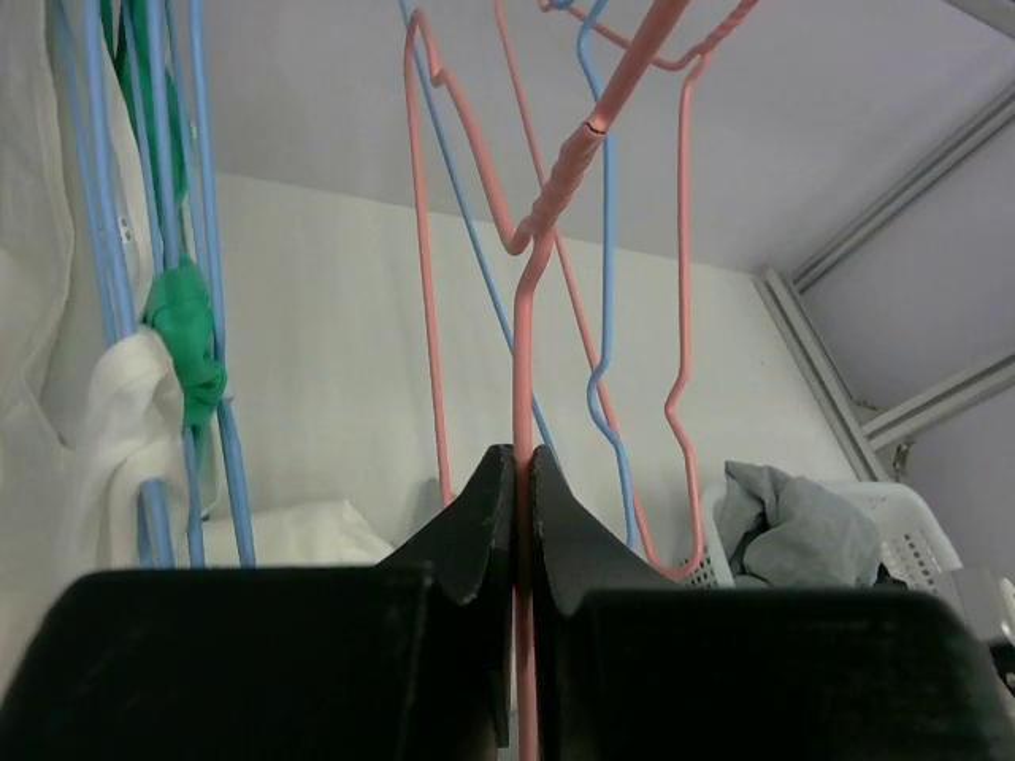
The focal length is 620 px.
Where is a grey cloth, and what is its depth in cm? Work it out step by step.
Pixel: (790, 531)
Edges: (717, 524), (874, 524)
Size in the image = 874 - 717 = 157 px
Actual size: about 14.1 cm
Depth = focal length * actual size / size in the image = 620 * 14.1 / 157 = 55.7 cm
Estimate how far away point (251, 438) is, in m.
0.526
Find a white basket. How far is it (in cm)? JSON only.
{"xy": [917, 550], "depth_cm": 70.0}
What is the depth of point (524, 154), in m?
0.724
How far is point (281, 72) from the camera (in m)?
0.586
